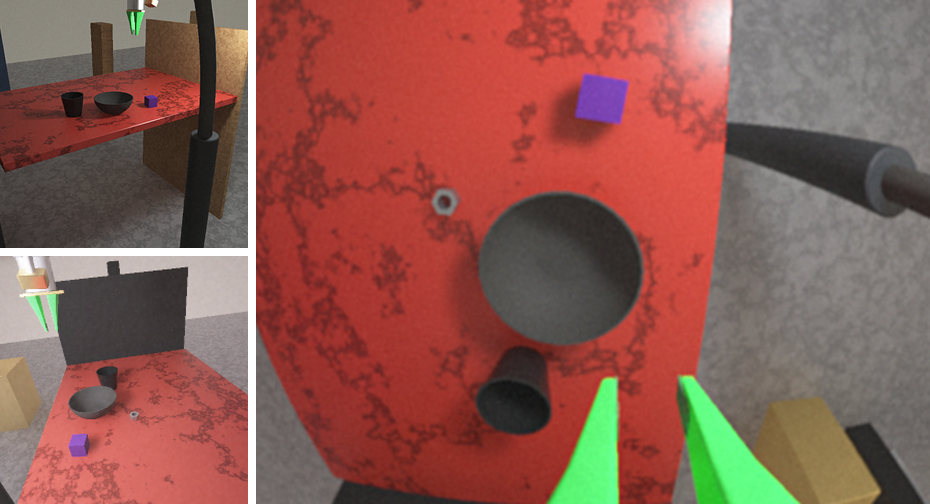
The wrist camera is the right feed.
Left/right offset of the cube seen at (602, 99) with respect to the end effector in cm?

left 1.7 cm

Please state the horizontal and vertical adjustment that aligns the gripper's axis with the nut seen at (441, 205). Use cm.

left 18.8 cm; up 0.6 cm

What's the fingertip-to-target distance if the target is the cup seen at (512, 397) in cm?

38.1 cm

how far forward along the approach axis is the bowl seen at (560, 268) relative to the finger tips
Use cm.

29.4 cm

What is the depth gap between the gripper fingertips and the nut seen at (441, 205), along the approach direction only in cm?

28.5 cm

